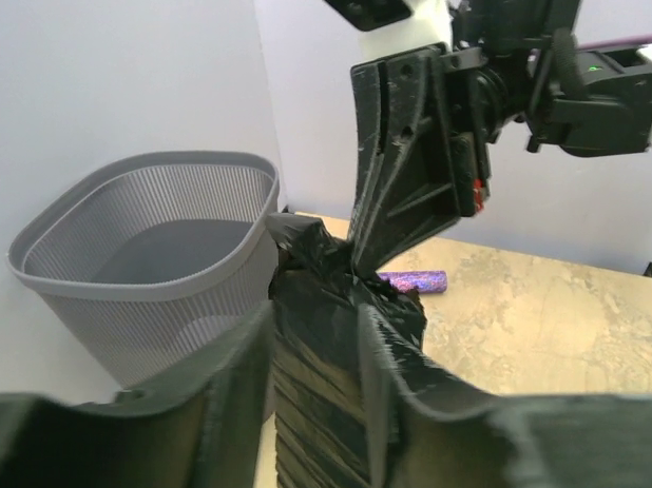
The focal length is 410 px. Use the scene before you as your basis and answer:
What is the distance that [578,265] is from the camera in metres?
0.74

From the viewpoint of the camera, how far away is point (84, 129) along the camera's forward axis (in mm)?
494

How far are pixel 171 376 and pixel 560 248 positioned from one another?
832 mm

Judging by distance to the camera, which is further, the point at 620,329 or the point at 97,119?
the point at 620,329

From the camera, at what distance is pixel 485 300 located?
68.7 centimetres

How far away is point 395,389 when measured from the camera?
7.6cm

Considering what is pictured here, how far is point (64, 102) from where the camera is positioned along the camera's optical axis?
1.532 feet

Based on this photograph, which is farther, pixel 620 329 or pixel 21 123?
pixel 620 329

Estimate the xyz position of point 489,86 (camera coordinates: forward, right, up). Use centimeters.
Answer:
(25.5, 10.3, 9.9)

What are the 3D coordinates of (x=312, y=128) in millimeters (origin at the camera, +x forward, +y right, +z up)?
(835, -27, 235)

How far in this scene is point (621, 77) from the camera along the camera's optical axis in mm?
244

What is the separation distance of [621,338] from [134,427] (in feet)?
2.44

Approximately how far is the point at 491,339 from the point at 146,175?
1.814 ft

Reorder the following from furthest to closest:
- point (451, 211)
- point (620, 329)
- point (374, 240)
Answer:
1. point (620, 329)
2. point (451, 211)
3. point (374, 240)

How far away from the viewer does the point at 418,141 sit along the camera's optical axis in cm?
23.6

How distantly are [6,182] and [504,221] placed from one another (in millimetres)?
761

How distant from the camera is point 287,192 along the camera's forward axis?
0.96 m

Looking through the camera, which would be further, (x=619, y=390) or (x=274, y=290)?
(x=619, y=390)

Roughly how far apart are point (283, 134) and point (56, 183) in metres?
0.48

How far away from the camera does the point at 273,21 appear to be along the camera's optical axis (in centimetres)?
73.8

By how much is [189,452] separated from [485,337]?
2.083 feet

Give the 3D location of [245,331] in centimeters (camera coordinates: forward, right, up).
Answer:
(11.4, -2.2, -2.4)

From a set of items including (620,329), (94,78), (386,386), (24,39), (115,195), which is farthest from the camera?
(620,329)
